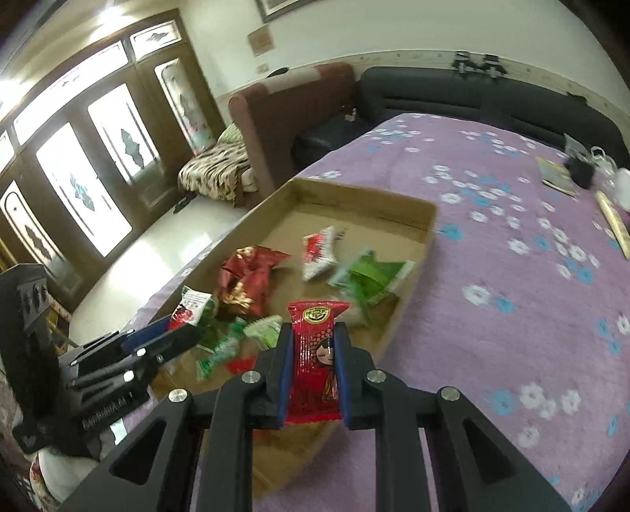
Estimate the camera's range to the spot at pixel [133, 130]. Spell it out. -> One hundred eighty-three centimetres
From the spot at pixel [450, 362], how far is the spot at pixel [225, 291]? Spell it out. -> Twenty-one centimetres
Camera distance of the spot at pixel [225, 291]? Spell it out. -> Twenty-two centimetres
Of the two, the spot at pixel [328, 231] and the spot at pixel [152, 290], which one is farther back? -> The spot at pixel [152, 290]
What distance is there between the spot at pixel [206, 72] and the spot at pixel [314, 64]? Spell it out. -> One hundred seventy-four centimetres
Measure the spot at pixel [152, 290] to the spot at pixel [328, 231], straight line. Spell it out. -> One hundred eighty-eight centimetres
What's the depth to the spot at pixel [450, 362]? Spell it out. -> Sixteen centimetres
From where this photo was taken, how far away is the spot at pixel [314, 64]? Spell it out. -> One hundred fifty centimetres
